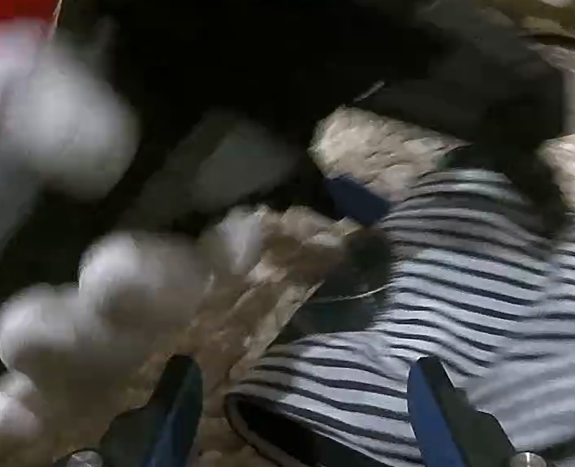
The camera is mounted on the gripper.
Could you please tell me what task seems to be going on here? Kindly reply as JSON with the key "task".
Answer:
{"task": "picking up or sorting clothes"}
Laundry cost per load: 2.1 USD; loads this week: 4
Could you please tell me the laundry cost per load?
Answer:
2.1 USD
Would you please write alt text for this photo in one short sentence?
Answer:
A gripper hovers over a striped garment and dark items lying on a rough beige surface.
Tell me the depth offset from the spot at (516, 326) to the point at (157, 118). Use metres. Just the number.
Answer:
-0.053
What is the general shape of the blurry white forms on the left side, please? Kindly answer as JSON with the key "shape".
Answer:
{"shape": "rounded"}
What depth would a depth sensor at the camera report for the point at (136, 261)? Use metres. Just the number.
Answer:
0.101
